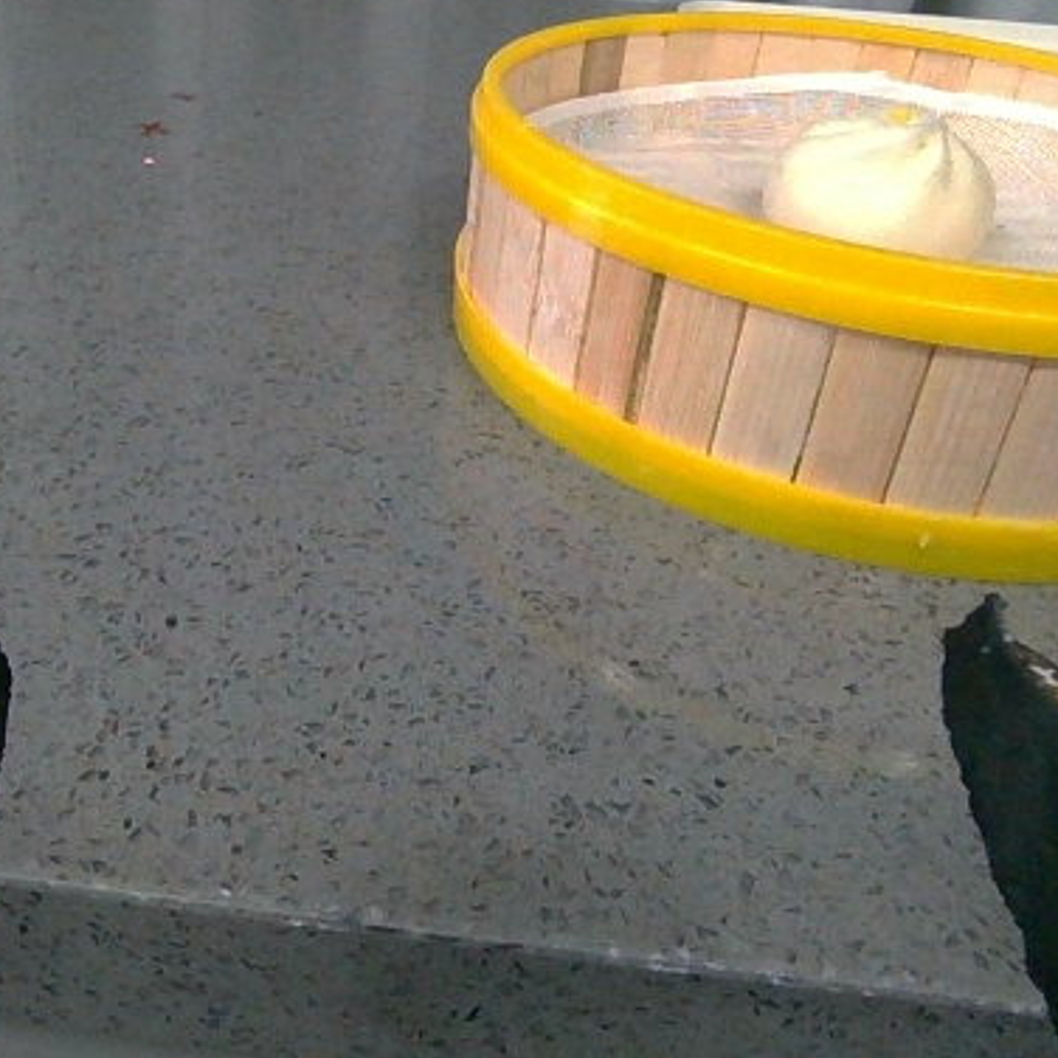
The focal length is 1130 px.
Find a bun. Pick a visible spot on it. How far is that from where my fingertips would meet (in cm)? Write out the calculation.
Where the fingertips would meet: pixel (463, 660), depth ≈ 10.2 cm
Bun: pixel (879, 181), depth ≈ 28.2 cm
Ahead = object depth − fingertip depth = 28.2 − 10.2 = 18.0 cm
Right of the fingertips ≈ 12.1 cm
Down from the fingertips ≈ -8.3 cm
Straight-line distance = √(ahead² + right² + down²) = √(18.0² + 12.1² + (-8.3)²) = 23.2 cm
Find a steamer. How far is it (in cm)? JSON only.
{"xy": [873, 310], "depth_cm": 20.6}
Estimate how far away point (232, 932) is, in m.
0.16
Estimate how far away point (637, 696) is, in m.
0.20
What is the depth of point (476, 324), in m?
0.29
